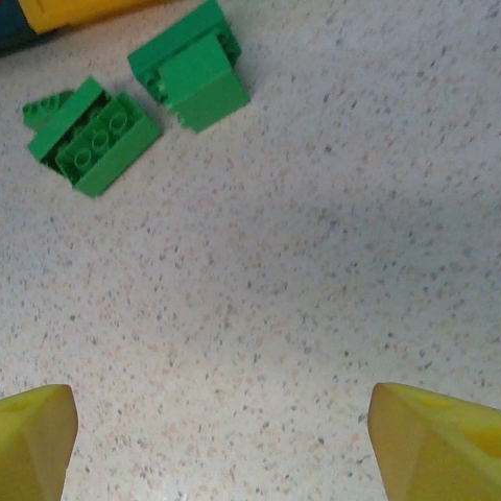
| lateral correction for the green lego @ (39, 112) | Left. |
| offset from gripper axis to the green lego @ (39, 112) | 12.3 centimetres to the left / 3.7 centimetres up. |
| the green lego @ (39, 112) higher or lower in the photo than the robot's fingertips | Higher. |
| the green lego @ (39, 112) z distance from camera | 27.7 centimetres. |
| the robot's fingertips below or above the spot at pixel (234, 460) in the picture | Above. |
